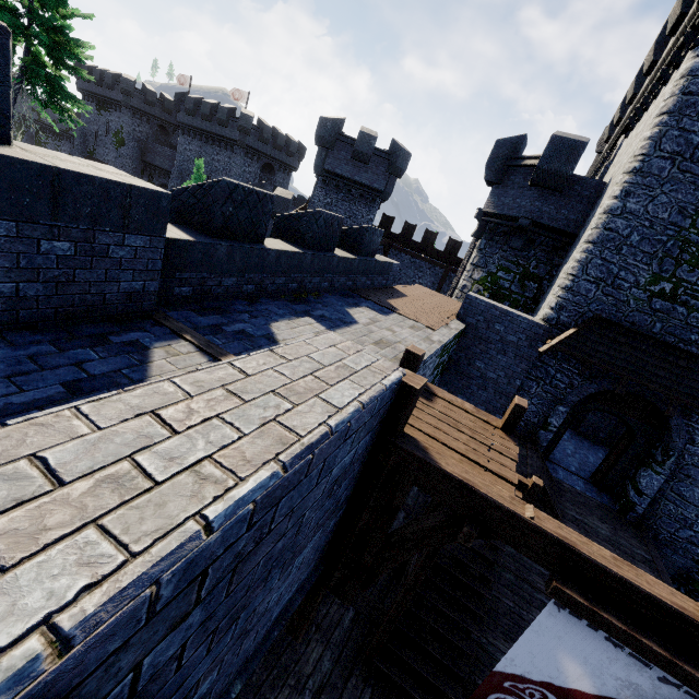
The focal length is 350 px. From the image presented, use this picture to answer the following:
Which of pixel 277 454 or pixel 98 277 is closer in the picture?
pixel 277 454

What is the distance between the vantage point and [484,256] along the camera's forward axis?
58.4 ft

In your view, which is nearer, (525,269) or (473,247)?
(525,269)

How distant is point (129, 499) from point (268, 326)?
4954 millimetres

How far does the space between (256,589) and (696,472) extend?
14.2 meters

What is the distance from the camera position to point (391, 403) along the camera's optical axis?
337 cm

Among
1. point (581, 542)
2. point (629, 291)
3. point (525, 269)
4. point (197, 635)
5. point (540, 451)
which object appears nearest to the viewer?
point (197, 635)

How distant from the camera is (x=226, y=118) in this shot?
122ft

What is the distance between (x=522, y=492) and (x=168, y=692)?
1016 centimetres

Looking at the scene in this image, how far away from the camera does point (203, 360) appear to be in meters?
4.35

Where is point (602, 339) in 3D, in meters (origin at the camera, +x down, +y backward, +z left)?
(-0.32, -10.79, -7.81)

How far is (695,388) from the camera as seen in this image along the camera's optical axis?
32.5 feet

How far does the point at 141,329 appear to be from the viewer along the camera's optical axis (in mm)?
4562

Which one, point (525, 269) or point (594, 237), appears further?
point (525, 269)

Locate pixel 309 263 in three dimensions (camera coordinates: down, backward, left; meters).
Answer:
(-2.07, -8.44, 0.96)

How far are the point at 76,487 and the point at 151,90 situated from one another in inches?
2397

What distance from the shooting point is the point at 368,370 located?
10.2ft

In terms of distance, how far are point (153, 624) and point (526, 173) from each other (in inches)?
745

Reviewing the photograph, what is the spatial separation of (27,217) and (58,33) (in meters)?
20.7

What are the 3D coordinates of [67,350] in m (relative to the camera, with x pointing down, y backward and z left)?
(0.01, -3.63, 2.93)

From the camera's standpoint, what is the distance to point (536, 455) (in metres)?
11.5

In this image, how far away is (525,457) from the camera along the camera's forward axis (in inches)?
440

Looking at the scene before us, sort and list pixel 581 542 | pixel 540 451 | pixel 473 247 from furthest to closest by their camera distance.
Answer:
pixel 473 247
pixel 540 451
pixel 581 542
